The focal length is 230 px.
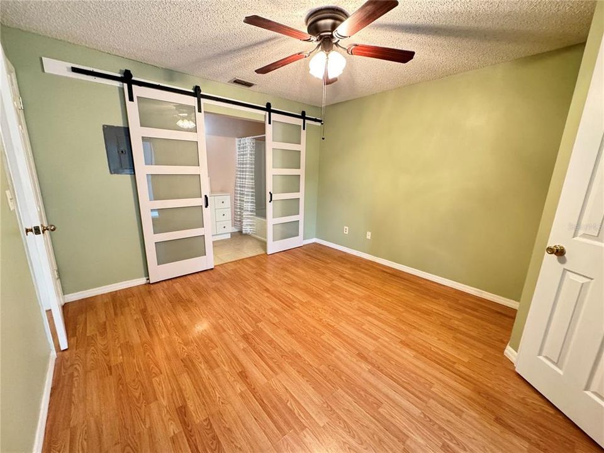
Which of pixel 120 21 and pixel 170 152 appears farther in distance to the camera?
pixel 170 152

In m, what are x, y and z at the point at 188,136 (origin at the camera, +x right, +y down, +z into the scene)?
(-1.36, -1.08, 2.76)

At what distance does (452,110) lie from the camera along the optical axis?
2.66 meters

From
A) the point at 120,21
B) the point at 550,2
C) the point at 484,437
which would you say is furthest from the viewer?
the point at 120,21

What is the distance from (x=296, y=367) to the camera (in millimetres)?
1664

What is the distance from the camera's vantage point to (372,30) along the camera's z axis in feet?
5.88

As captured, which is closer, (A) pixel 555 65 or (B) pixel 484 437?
(B) pixel 484 437

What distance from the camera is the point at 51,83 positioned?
2.05 m

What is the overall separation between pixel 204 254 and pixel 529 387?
333cm

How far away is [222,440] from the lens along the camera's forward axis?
3.97ft

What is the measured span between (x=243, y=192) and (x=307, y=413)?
4150 mm

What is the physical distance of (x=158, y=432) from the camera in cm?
123

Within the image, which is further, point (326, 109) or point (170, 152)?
point (326, 109)

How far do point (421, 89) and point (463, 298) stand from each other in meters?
2.54

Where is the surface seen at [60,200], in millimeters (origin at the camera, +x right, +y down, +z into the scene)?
(-2306, -250, 2209)

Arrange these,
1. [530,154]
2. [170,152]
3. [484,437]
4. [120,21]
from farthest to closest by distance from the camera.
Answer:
[170,152] > [530,154] > [120,21] > [484,437]

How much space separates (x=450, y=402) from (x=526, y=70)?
9.56 ft

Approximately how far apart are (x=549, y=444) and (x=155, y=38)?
382 cm

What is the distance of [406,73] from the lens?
102 inches

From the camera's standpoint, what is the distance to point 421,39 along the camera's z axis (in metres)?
1.91

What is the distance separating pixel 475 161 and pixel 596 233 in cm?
158

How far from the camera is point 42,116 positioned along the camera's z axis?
2.05 meters

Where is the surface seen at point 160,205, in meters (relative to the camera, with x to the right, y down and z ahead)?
(-1.65, -0.25, 2.70)
